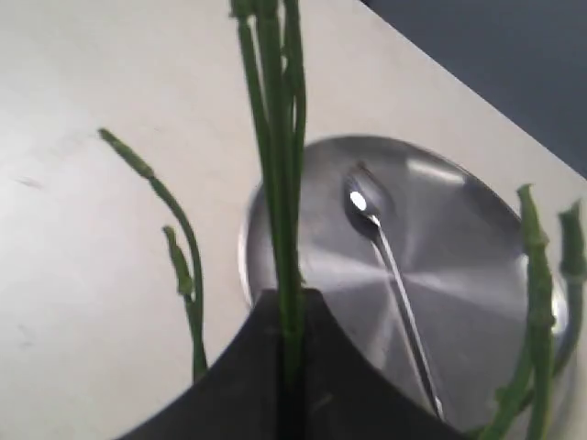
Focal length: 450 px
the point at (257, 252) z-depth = 0.330 metres
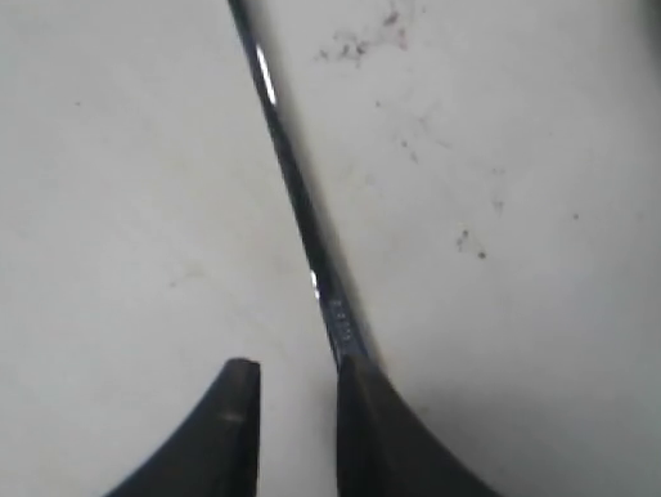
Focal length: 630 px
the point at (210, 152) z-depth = 0.135 metres
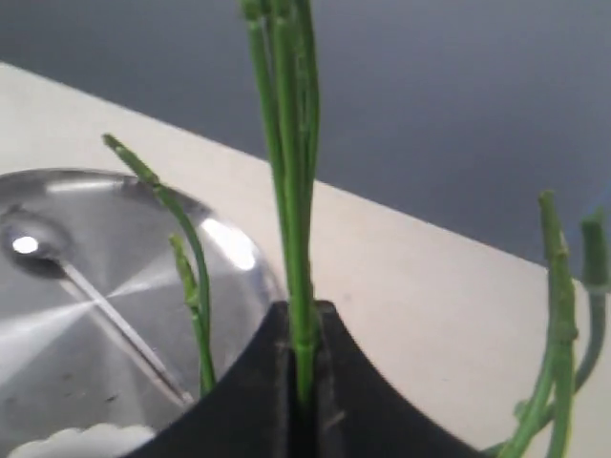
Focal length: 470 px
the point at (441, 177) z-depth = 0.733 metres
